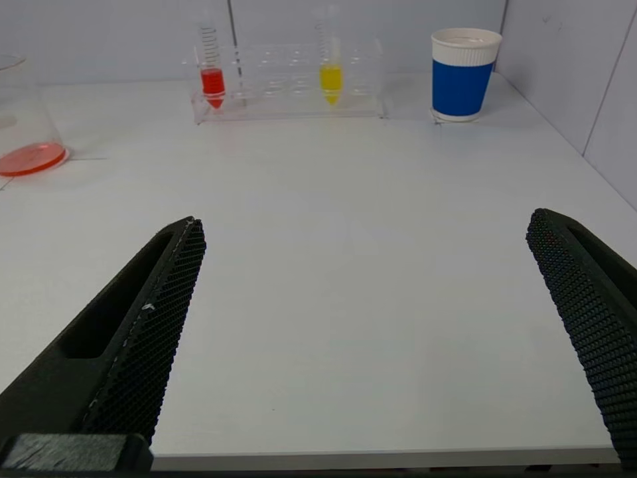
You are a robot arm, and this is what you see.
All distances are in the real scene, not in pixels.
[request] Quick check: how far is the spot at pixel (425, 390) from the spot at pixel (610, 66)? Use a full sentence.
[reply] The spot at pixel (425, 390) and the spot at pixel (610, 66) sit about 355 millimetres from each other.
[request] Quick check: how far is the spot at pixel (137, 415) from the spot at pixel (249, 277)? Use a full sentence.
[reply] The spot at pixel (137, 415) and the spot at pixel (249, 277) sit about 235 millimetres from each other.
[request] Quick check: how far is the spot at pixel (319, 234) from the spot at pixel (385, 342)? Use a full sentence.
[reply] The spot at pixel (319, 234) and the spot at pixel (385, 342) sit about 120 millimetres from each other.
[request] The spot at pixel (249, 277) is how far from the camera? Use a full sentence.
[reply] Seen from the camera, the spot at pixel (249, 277) lies at a depth of 318 millimetres.
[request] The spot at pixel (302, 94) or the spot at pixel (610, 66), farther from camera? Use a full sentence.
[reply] From the camera's viewpoint, the farther of the spot at pixel (302, 94) and the spot at pixel (610, 66) is the spot at pixel (302, 94).
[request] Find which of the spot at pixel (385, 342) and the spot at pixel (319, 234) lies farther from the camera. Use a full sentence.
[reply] Between the spot at pixel (385, 342) and the spot at pixel (319, 234), the object deeper in the scene is the spot at pixel (319, 234).
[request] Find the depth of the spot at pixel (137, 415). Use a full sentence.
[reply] The spot at pixel (137, 415) sits 83 millimetres from the camera.
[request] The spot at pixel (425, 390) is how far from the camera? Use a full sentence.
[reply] The image puts the spot at pixel (425, 390) at a depth of 236 millimetres.
